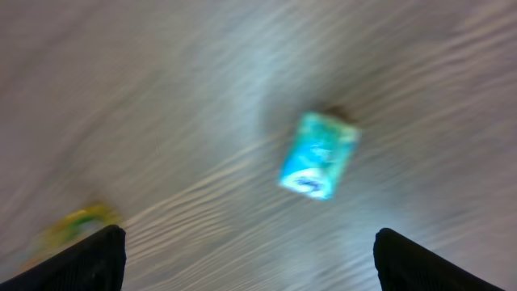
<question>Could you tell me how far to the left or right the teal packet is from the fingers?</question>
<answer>6 cm to the right</answer>
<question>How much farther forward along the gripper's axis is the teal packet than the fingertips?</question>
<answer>13 cm</answer>
